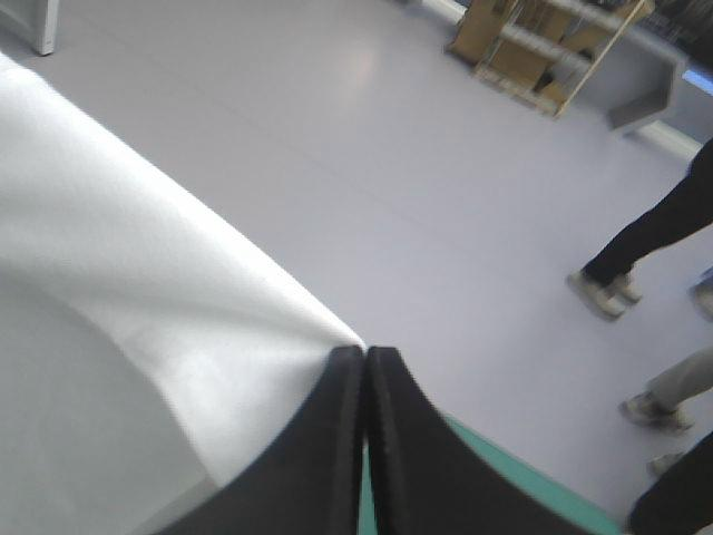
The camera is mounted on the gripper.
**Question:** Straight-line distance, the spot at (528, 467) to the teal-green cover at (517, 473)?
**Answer:** 21 millimetres

**Question:** What's the camera's distance to the teal-green cover at (517, 473)?
[A] 1014 millimetres
[B] 1483 millimetres
[C] 474 millimetres
[D] 694 millimetres
**Answer:** D

**Question:** Find the depth of the spot at (484, 469).
[A] 74 millimetres
[B] 51 millimetres
**Answer:** A

**Question:** Which is farther away in this picture, the spot at (419, 410) or the spot at (528, 467)?
[A] the spot at (419, 410)
[B] the spot at (528, 467)
**Answer:** B

**Question:** What's the distance to the spot at (248, 484) from the camera position?
[A] 70 millimetres
[B] 122 millimetres
**Answer:** A

**Question:** Distance between the spot at (248, 484) and the spot at (315, 474) please
**Answer:** 9 millimetres

**Question:** In this picture, how far from the camera is the spot at (392, 461)?
[A] 76 millimetres
[B] 128 millimetres
[C] 369 millimetres
[D] 218 millimetres
**Answer:** A

**Question:** From where this photo was taken, how far away is the spot at (315, 474)?
[A] 158 millimetres
[B] 33 millimetres
[C] 72 millimetres
[D] 344 millimetres
**Answer:** C

